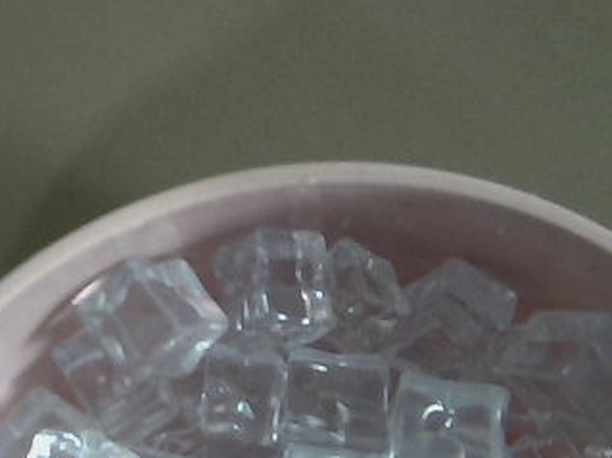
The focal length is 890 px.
### Locate any ice and estimate the distance from the camera (cm). If it isn't there, say "unknown".
(330, 418), 20 centimetres

